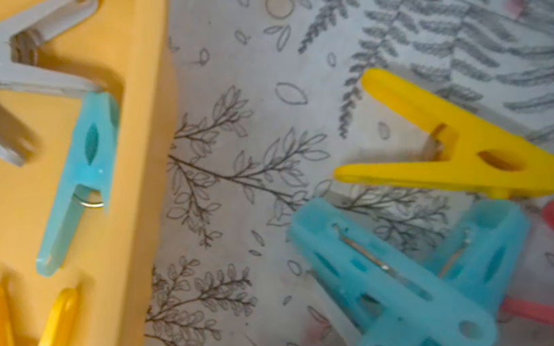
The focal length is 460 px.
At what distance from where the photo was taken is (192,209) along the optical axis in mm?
145

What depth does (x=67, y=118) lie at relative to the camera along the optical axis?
146 millimetres

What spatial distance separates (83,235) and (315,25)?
9.6 cm

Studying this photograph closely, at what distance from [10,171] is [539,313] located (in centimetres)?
16.1

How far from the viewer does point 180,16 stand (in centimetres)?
15.5

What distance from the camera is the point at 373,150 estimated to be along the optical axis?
14.8 centimetres

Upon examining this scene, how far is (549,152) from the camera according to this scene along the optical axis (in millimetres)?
148

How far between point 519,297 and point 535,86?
2.20 inches

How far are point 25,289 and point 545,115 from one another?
16.5cm

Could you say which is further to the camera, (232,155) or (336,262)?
(232,155)

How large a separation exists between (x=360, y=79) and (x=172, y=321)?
91 mm

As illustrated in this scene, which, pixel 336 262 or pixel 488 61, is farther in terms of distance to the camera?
pixel 488 61

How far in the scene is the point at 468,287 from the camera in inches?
4.94

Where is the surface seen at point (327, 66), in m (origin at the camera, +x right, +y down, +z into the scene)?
(0.013, -0.029, 0.153)

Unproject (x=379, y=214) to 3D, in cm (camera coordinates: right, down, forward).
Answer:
(2.9, 1.3, 14.5)

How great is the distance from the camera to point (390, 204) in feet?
0.478

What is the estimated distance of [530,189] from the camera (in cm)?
13.5

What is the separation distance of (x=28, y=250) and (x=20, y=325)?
0.024m

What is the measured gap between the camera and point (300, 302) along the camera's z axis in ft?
0.462

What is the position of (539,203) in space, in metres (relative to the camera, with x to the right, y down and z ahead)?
(0.071, 0.010, 0.146)
